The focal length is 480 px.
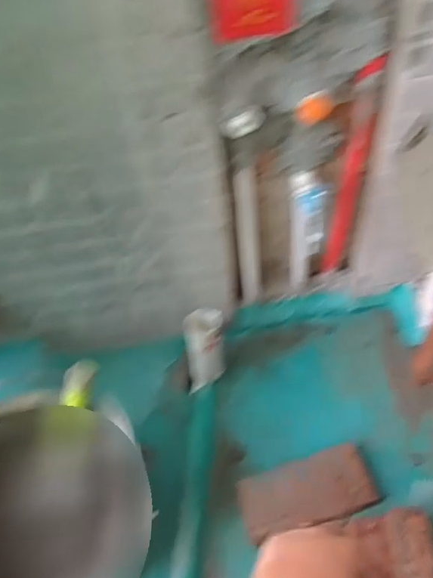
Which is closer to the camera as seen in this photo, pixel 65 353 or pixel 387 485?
pixel 387 485

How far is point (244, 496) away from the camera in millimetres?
809

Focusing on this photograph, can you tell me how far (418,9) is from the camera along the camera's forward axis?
0.539 metres

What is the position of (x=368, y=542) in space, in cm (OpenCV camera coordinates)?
(22.2, 36.9, 70.4)

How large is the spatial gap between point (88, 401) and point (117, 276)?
23.4cm

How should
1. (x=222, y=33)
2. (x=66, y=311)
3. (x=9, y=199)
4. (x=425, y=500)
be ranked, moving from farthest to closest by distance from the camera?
(x=66, y=311)
(x=425, y=500)
(x=9, y=199)
(x=222, y=33)

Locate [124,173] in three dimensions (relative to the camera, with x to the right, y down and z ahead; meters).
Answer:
(-0.124, -0.156, 0.658)

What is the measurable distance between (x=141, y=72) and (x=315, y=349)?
0.654 metres

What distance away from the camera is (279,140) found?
68.6 cm

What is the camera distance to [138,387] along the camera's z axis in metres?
1.185

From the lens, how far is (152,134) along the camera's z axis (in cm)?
60.9

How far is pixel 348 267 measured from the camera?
96.4 cm

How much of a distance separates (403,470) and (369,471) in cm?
6.3

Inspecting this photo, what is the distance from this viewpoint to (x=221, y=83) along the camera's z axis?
0.572 meters

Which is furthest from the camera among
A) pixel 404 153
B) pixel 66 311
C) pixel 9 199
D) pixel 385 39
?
pixel 66 311

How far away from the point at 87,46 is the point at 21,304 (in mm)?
478

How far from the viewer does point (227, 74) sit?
565 mm

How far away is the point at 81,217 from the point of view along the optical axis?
71.0 centimetres

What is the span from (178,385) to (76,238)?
382 millimetres

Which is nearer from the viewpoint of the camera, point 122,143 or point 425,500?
point 122,143

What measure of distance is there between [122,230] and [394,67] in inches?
17.41

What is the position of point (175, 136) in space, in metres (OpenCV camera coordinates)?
(-0.051, -0.195, 0.617)

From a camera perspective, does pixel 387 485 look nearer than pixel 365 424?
Yes
